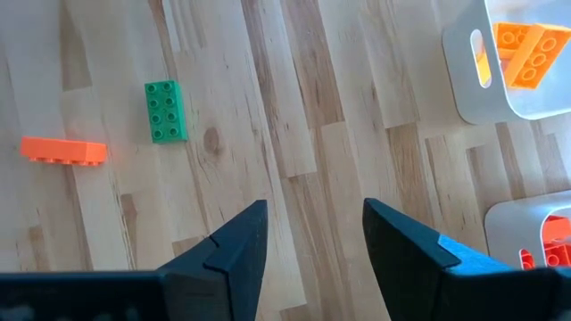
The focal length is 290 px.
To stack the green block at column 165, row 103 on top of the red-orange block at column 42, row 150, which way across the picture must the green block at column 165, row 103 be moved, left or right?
Left.
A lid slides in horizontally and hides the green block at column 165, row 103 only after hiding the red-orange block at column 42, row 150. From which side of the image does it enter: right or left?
Left.
